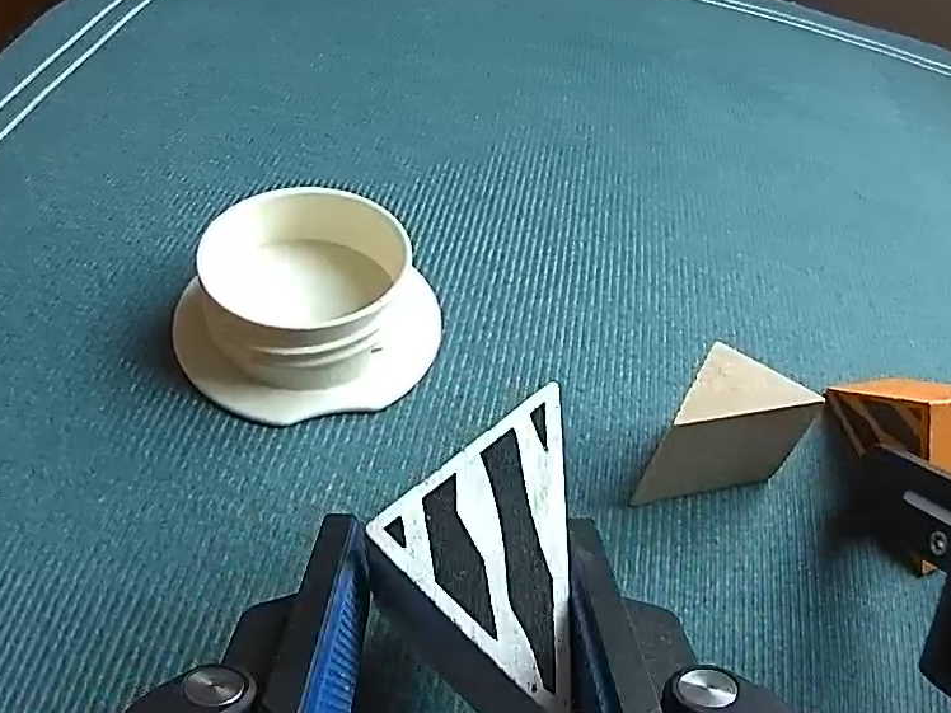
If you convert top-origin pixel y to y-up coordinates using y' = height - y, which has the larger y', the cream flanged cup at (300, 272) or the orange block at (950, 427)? the cream flanged cup
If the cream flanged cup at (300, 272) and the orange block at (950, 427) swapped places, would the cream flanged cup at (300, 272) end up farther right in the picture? yes
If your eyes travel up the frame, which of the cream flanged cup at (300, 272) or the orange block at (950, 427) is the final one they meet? the cream flanged cup
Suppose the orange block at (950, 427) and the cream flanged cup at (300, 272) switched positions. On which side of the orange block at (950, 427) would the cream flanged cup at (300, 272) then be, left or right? right
